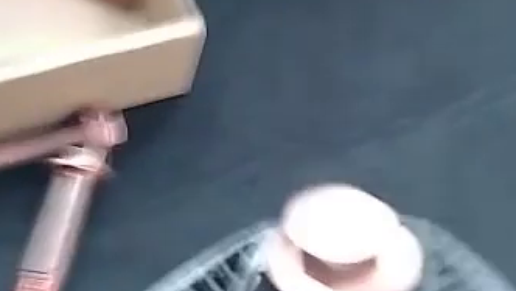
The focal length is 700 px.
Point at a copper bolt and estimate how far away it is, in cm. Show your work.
Position in the image: (55, 237)
Endpoints: (26, 248), (70, 264)
Size in the image = √((70 - 26)² + (264 - 248)²) = 47 px
Actual size ≈ 1.4 cm
Depth = focal length · actual size / size in the image = 700 · 1.4 / 47 = 20.9 cm
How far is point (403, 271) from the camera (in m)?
0.106
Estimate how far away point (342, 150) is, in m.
0.264
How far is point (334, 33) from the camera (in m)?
0.289
